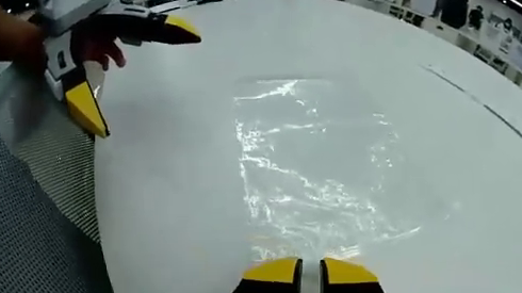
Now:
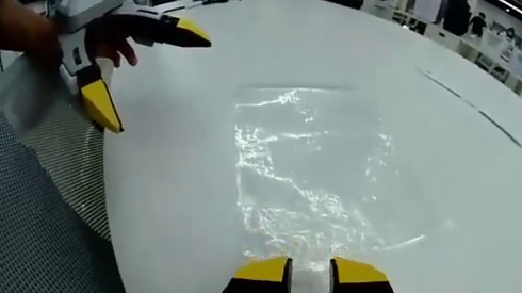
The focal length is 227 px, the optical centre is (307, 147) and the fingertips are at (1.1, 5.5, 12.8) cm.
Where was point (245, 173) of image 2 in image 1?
[248, 167]
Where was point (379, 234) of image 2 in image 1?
[389, 222]
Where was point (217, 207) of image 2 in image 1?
[218, 205]
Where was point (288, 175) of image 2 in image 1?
[293, 167]
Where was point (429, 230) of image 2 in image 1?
[434, 219]
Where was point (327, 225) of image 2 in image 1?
[336, 214]
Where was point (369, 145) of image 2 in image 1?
[371, 133]
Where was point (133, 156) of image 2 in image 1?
[126, 158]
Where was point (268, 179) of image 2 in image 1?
[273, 172]
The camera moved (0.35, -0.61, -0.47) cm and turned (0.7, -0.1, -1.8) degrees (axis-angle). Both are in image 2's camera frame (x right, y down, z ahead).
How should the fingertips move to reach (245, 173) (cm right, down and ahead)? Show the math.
Same point in image 1: (248, 167)
Lens distortion: small
Corrected for the turn = (248, 167) rotated by (-0.7, 0.1, 1.8) degrees = (248, 168)
Shift in y = 168 - 173 = -5 px, too small to triangulate
Depth: about 18.6 cm
Right of the camera: about -5.3 cm
Down from the camera: about 2.2 cm
Offset = (right, down, depth) - fingertips = (-5.3, 2.2, 18.6) - (1.1, 5.5, 12.8) = (-6.4, -3.3, 5.8) cm
Between the fingers? no
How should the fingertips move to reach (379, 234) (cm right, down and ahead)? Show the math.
Same point in image 1: (389, 222)
Lens distortion: small
Corrected for the turn = (389, 222) rotated by (-0.7, 0.1, 1.8) degrees = (387, 228)
Shift in x = 387 - 379 = 8 px, too small to triangulate
Depth: about 16.0 cm
Right of the camera: about 5.6 cm
Down from the camera: about 6.7 cm
Offset = (right, down, depth) - fingertips = (5.6, 6.7, 16.0) - (1.1, 5.5, 12.8) = (4.5, 1.2, 3.2) cm
Between the fingers? no
